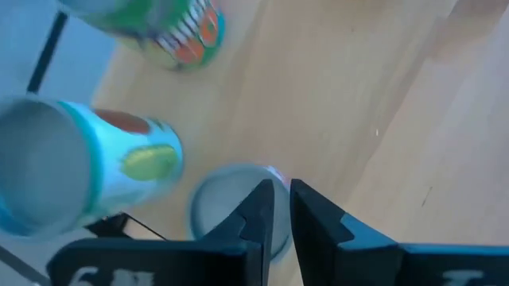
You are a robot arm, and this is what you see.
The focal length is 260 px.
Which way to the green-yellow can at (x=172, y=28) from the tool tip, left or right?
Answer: Left
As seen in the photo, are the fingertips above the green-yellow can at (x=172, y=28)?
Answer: No
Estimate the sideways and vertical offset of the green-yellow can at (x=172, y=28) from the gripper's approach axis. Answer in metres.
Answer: Left by 0.054 metres, up by 0.067 metres
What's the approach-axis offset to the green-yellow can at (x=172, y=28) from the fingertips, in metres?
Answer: Approx. 0.049 metres
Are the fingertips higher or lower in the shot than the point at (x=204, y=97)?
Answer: Lower
